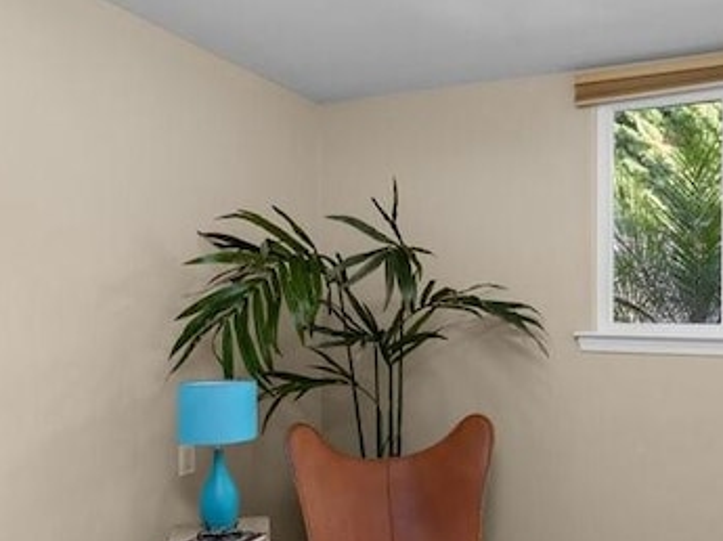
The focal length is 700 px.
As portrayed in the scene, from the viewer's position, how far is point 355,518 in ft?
8.24

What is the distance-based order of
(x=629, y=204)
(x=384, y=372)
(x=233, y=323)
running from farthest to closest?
(x=384, y=372) → (x=629, y=204) → (x=233, y=323)

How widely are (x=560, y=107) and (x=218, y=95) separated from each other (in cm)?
138

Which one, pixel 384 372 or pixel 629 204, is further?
pixel 384 372

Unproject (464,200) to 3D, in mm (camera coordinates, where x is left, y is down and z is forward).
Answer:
(-463, -309, 3062)

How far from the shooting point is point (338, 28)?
2.53 meters

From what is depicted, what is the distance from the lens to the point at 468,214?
305cm

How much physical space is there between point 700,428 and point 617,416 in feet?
1.06

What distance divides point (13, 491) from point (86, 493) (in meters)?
0.24

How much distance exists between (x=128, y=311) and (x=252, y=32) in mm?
1081

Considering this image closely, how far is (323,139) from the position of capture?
3.48 m

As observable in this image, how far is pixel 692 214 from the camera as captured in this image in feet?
8.45

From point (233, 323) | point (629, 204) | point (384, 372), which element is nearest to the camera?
point (233, 323)

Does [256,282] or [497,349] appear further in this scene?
[497,349]

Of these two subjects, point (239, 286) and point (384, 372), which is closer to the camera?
point (239, 286)

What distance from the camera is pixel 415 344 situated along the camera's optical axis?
2.80m

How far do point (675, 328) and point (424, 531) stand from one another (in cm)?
124

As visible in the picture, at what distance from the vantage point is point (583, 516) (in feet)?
8.88

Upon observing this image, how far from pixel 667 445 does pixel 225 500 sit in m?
1.63

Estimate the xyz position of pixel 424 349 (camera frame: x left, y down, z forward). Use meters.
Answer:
(-0.29, 0.36, 3.12)

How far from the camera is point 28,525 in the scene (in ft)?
7.20

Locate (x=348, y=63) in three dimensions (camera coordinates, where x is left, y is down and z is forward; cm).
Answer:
(4, -83, 289)

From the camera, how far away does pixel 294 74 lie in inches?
121
